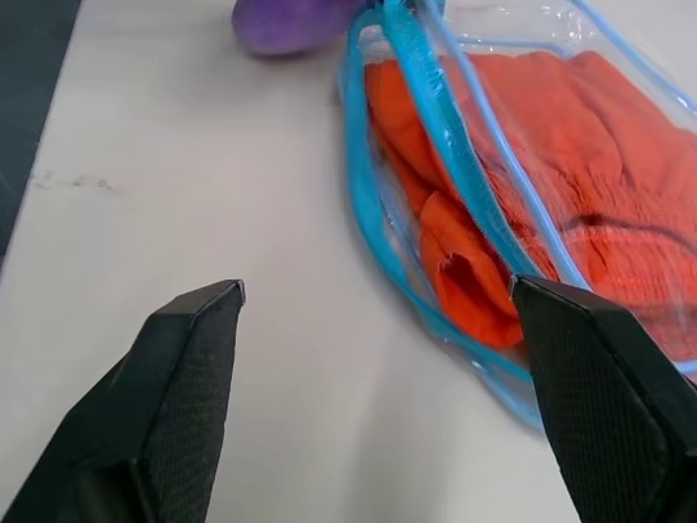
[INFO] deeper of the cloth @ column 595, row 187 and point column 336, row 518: The cloth @ column 595, row 187
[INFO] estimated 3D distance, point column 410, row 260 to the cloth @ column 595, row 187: 8 centimetres
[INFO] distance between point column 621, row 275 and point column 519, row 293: 10 centimetres
